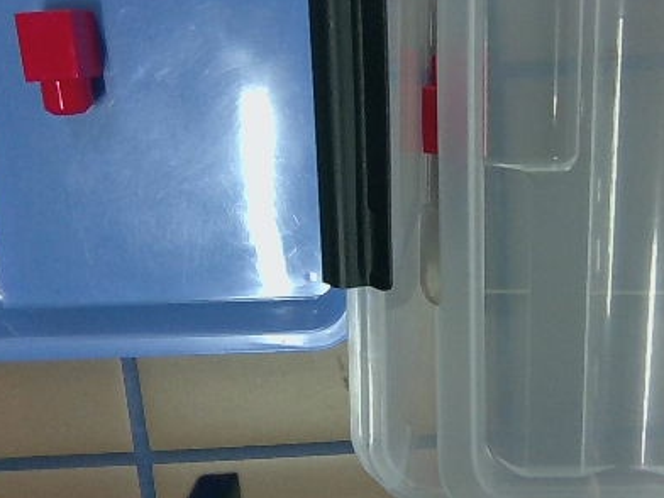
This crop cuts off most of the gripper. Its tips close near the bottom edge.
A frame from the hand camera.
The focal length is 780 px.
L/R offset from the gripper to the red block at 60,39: 20.8cm left
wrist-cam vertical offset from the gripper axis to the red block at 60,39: 11.9cm up
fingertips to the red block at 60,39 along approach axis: 28.3cm
